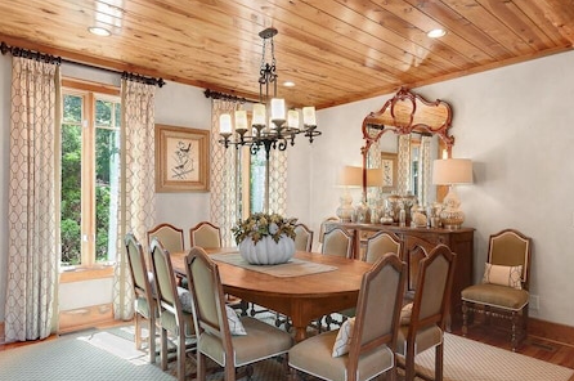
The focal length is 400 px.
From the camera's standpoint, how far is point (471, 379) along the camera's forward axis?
9.08 feet

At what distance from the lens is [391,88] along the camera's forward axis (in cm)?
480

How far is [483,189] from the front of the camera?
396 cm

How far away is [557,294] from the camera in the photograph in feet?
11.2

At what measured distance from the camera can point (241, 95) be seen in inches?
212

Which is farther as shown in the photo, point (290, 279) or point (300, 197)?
point (300, 197)

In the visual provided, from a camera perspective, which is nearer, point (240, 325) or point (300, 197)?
point (240, 325)

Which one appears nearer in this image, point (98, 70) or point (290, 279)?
point (290, 279)

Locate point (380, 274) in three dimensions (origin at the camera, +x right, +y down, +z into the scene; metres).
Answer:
(0.47, 0.42, 1.99)

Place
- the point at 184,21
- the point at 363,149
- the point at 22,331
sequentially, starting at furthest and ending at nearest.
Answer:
1. the point at 363,149
2. the point at 22,331
3. the point at 184,21

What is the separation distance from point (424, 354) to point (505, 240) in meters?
1.38

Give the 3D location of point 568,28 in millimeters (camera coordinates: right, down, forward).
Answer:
(1975, -1132, 2687)

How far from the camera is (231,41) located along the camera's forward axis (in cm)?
355

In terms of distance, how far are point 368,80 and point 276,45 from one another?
1437mm

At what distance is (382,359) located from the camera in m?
2.15

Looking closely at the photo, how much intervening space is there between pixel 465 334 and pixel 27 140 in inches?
171

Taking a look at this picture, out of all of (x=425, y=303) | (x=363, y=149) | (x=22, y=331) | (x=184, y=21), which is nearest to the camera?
(x=425, y=303)

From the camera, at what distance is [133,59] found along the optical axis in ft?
13.8

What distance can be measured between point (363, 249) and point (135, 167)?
268cm

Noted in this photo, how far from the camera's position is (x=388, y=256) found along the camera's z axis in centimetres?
203

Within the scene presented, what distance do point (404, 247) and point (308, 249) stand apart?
3.30 feet

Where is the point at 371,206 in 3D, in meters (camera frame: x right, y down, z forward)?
(1.08, 0.20, 5.02)

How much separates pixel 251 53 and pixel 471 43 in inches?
77.5
